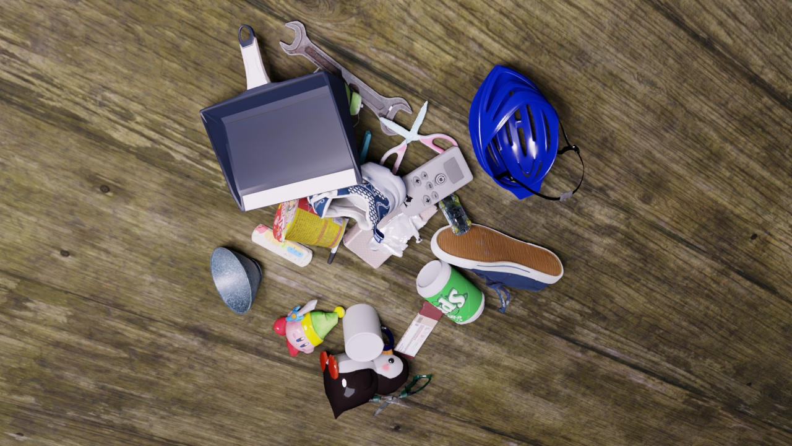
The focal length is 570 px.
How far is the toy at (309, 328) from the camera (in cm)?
119.4
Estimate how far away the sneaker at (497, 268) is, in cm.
117.5
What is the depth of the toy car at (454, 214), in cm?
111.6
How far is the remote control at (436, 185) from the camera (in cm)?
105.5
